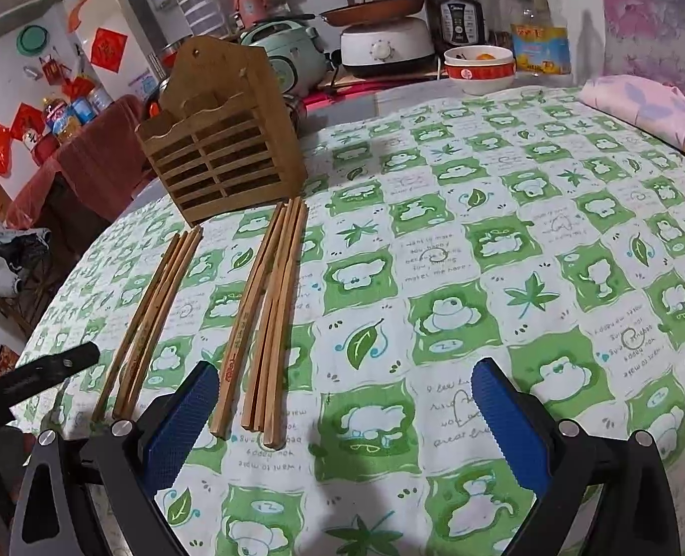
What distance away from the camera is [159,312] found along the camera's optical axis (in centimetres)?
22.4

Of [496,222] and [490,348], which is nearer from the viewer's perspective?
[490,348]

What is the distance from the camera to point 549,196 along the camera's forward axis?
7.20 inches

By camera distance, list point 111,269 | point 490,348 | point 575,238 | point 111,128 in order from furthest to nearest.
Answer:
point 111,128
point 111,269
point 575,238
point 490,348

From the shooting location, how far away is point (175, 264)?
262mm

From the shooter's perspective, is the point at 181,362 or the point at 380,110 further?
the point at 380,110

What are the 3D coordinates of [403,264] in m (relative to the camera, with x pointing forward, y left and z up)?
(0.183, -0.037, 0.008)

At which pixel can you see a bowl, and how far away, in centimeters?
(479, 67), 34.2 centimeters

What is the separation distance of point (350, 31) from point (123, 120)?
162.8 centimetres

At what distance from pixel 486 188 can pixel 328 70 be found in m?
0.674

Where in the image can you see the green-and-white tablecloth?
(521, 235)

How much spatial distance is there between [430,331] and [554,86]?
1.576 feet

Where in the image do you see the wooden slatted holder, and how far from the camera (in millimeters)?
[224, 154], 254 millimeters

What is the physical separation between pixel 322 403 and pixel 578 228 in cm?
18.7

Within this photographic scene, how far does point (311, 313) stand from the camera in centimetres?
18.0

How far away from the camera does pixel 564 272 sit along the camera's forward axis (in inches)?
5.52

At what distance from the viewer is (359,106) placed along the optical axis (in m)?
0.491

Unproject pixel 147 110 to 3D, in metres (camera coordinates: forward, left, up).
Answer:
(0.692, 0.589, 0.501)

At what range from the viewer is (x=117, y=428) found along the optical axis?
62 millimetres

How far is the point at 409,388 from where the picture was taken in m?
0.130

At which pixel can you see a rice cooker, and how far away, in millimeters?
(290,54), 566 millimeters
